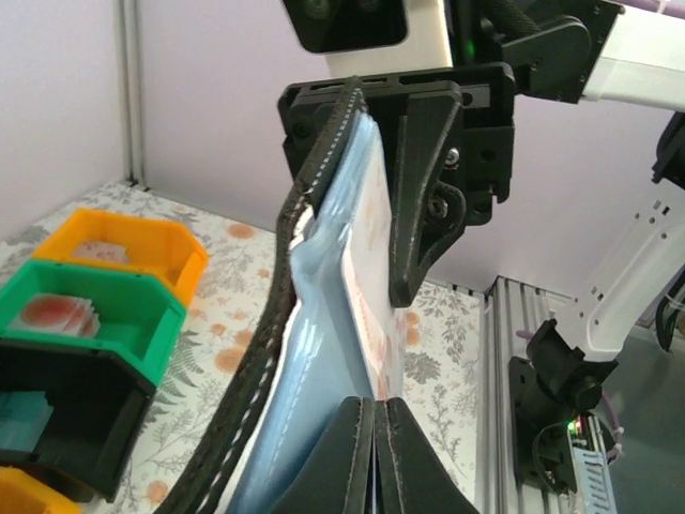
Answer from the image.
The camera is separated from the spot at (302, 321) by 3.3 inches.
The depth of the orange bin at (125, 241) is 26.3 inches.
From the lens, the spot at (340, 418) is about 3.1 inches away.
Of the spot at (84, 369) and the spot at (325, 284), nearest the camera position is the spot at (325, 284).
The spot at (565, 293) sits 33.0 inches from the camera.
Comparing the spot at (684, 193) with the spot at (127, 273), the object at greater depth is the spot at (127, 273).
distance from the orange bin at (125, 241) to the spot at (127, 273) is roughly 4.8 inches
